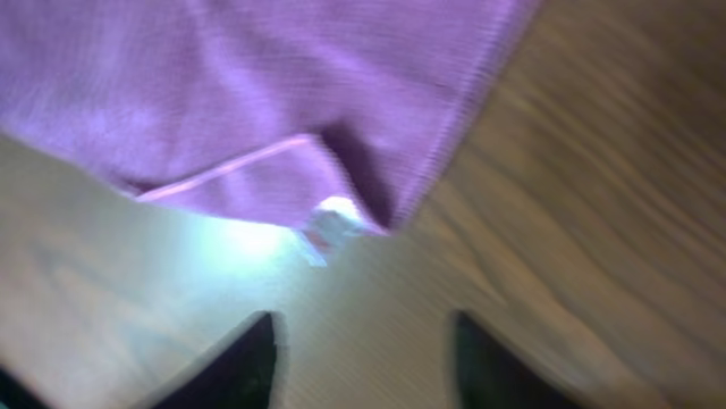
The camera depth at the small white tag at [334, 226] is 8.2 inches.
The small white tag at [334, 226] is roughly 1.0 inches across.
The Euclidean distance from the fluffy purple cloth at [245, 108] to the small white tag at [334, 226] measures 3.2 inches.
